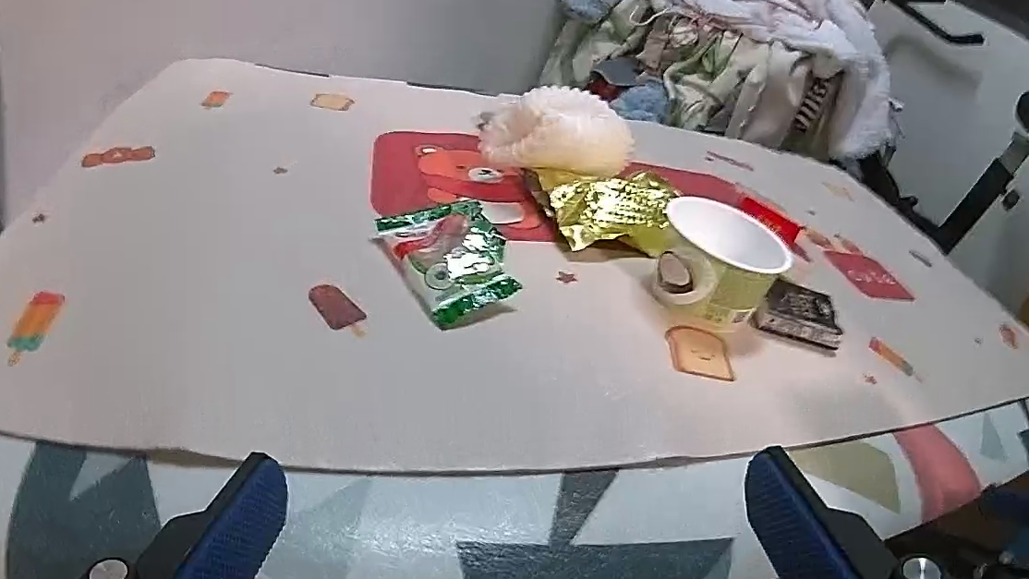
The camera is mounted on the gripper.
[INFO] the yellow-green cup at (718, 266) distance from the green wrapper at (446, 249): 15.6 centimeters
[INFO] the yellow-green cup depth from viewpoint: 31.3 centimeters
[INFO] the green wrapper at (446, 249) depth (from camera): 31.9 centimeters
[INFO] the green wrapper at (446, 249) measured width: 5.9 centimeters
